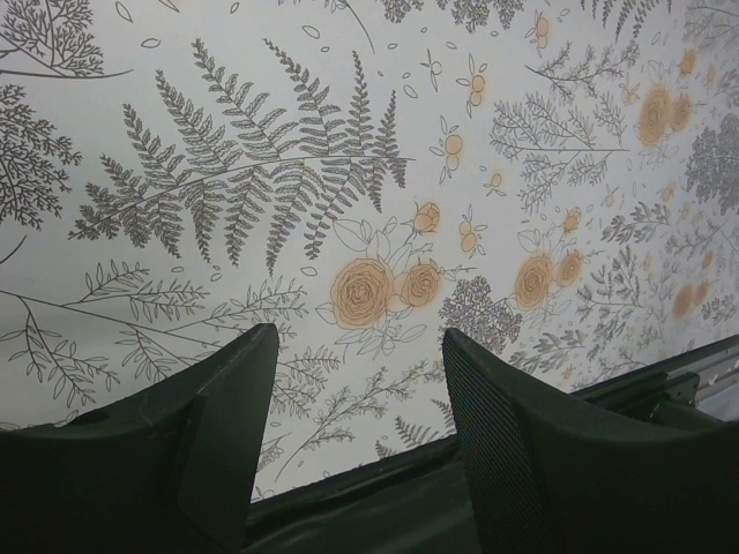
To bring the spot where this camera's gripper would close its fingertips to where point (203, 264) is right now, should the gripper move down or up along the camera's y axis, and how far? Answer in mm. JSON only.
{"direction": "up", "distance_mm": 25}

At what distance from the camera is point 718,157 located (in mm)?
431

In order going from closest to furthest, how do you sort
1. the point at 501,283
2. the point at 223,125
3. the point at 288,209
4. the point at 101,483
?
the point at 101,483 → the point at 223,125 → the point at 288,209 → the point at 501,283

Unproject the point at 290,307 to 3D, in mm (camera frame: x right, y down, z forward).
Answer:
(-35, 13, 226)

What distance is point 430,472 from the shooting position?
12.88 inches

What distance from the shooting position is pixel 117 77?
164 millimetres

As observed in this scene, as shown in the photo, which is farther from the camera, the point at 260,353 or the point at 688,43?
the point at 688,43

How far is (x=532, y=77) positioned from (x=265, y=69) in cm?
17.2

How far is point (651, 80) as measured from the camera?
34.0cm

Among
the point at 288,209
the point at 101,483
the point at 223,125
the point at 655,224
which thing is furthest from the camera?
the point at 655,224

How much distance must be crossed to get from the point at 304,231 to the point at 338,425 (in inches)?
4.62

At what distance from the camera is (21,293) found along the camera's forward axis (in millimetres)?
165

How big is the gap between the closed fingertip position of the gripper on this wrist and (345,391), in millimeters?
119

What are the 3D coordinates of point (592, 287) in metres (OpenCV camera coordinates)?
(0.192, 0.006, 0.371)

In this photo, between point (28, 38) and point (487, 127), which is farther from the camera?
point (487, 127)

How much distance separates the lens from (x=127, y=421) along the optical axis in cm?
7.0

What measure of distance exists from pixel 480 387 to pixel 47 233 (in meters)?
0.161

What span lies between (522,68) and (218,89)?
7.19 inches

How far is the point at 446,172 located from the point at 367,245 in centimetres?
6.4

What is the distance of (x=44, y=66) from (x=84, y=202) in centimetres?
4.7

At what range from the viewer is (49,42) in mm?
151

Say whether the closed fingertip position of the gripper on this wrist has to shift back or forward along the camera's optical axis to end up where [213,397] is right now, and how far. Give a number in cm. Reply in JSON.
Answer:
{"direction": "back", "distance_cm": 6.1}

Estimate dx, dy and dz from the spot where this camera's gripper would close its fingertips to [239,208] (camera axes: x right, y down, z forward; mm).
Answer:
(-52, -50, 51)

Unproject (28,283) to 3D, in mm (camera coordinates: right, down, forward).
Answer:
(-123, 1, 166)

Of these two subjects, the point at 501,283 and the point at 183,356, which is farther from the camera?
the point at 501,283

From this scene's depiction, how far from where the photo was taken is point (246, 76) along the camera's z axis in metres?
0.188

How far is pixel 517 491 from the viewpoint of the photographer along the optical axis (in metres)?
0.077
